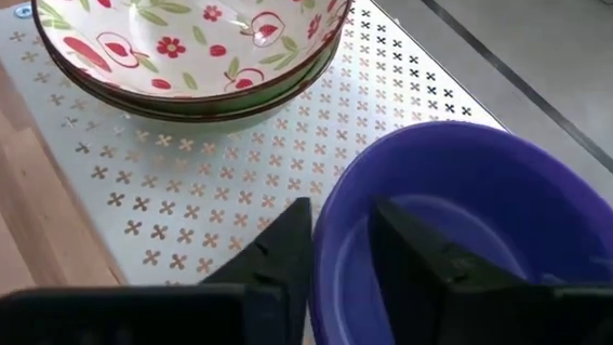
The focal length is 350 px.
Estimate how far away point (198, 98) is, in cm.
11.6
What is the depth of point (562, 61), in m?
1.79
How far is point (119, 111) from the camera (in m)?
0.18
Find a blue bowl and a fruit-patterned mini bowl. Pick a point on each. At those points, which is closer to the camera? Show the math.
Blue bowl: at (470, 177), depth ~ 15.4 cm
Fruit-patterned mini bowl: at (180, 29), depth ~ 18.0 cm
Depths: 15.4 < 18.0
Closer: blue bowl
